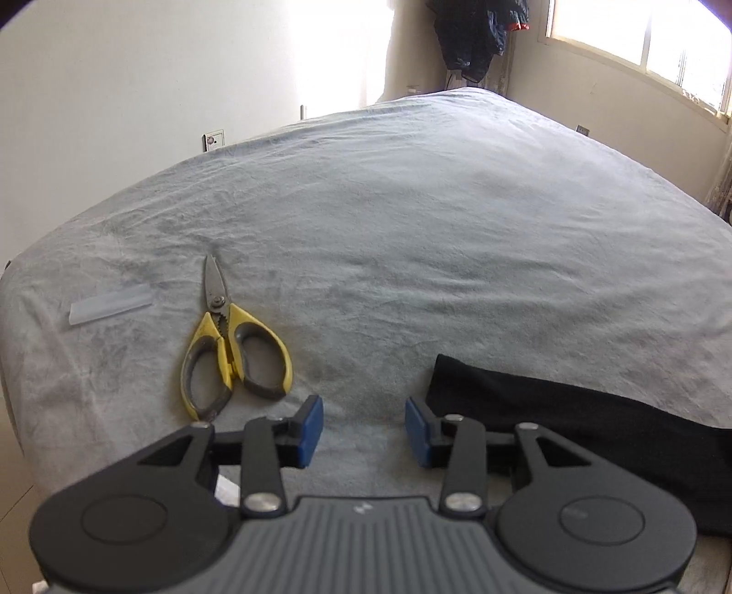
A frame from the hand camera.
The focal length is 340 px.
Operator: Who is nearer to the camera, the spot at (123, 111) or the spot at (483, 404)?
A: the spot at (483, 404)
B: the spot at (123, 111)
Robot: A
Operator: Does the spot at (210, 400) or the spot at (105, 139) sit farther from the camera?
A: the spot at (210, 400)
B: the spot at (105, 139)
Robot: B
Operator: What is the distance between the camera and the spot at (273, 475)?
A: 7.0 centimeters
B: 0.8 centimeters
C: 1.6 centimeters
D: 3.4 centimeters
Robot: A
Operator: Say the depth of the spot at (293, 89).
A: 236.0 centimeters
B: 121.0 centimeters
Robot: B
Operator: Distance of the spot at (325, 44) from camera < 300 centimeters?
A: Yes
B: No
Robot: A
Operator: how far away is the spot at (123, 111) from the spot at (210, 400)
A: 166.2 centimeters
B: 68.0 centimeters
C: 106.3 centimeters
D: 259.7 centimeters
Robot: C
